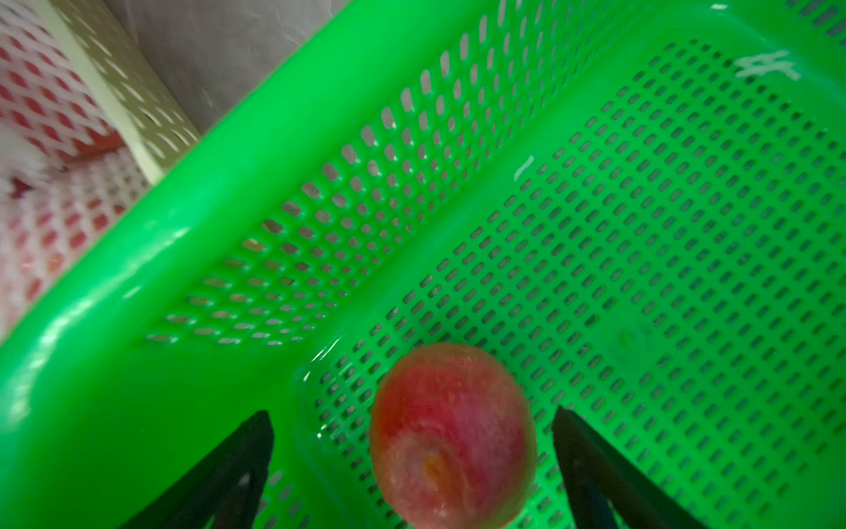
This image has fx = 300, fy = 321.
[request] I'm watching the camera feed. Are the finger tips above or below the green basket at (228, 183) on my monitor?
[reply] In the 2D image, the finger tips are below the green basket at (228, 183).
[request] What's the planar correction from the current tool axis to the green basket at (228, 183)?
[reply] In gripper coordinates, pointing the fingers straight at the green basket at (228, 183) calls for a shift of 4.8 cm to the left and 7.0 cm up.
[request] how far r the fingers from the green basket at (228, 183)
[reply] The fingertips are 8.6 cm from the green basket at (228, 183).
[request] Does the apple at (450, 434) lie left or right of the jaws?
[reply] Right, judging by the image.
